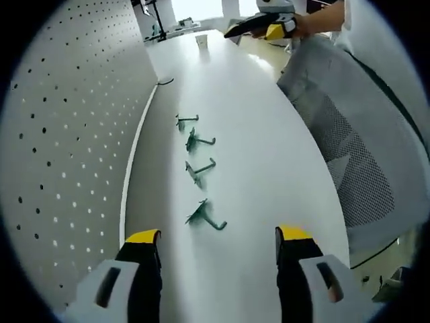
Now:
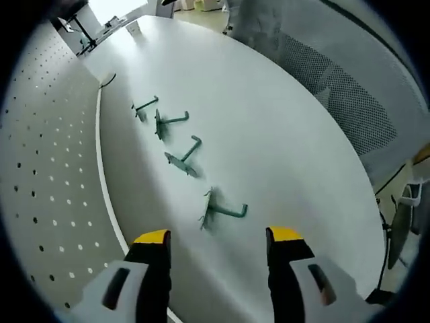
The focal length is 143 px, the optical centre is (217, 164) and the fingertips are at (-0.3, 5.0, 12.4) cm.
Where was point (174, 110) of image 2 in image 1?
[206, 133]
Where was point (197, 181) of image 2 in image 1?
[199, 190]
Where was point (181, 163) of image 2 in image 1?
[194, 174]
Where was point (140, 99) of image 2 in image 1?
[184, 112]
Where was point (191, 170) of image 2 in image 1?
[198, 181]
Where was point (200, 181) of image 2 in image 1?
[201, 191]
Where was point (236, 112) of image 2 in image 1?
[250, 153]
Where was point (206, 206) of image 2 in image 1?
[196, 210]
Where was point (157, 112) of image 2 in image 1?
[193, 129]
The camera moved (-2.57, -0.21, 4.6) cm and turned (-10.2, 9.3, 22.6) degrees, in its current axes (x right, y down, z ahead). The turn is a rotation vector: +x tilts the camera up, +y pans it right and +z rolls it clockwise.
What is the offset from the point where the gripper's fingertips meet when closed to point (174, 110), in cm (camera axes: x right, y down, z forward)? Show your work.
Match in image 1: (206, 133)
Lens distortion: too large to triangulate
Estimated depth: about 18.8 cm
Right of the camera: about -6.2 cm
Down from the camera: about -7.7 cm
Offset = (right, down, depth) - fingertips = (-6.2, -7.7, 18.8) - (-0.3, 5.0, 12.4) = (-5.9, -12.7, 6.4) cm
Would closing now pinch that exact spot? no
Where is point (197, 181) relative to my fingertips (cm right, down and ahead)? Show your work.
Match in image 1: (199, 190)
Lens distortion: small
Corrected for the turn = (199, 190) rotated by (10.2, -9.3, -22.6) degrees = (183, 175)
Parallax in x = 183 - 197 = -14 px
Pixels from centre = 183 - 217 = -34 px
Depth = (focal length * move right - pixels from centre * move ahead) / parallax = (143 * (-2.57) - (-34) * 4.6) / (-14) = (-367.51 - (-156.4)) / (-14) = -211.11 / (-14) = 15.1 cm
Right of the camera = (x - centre x) * depth / focal length = (197 - 217) * 15.1 / 143 = -2.1 cm
Down from the camera = (y - centre y) * depth / focal length = (181 - 164) * 15.1 / 143 = 1.8 cm
Offset = (right, down, depth) - fingertips = (-2.1, 1.8, 15.1) - (-0.3, 5.0, 12.4) = (-1.8, -3.2, 2.7) cm
Would closing now pinch that exact spot? no
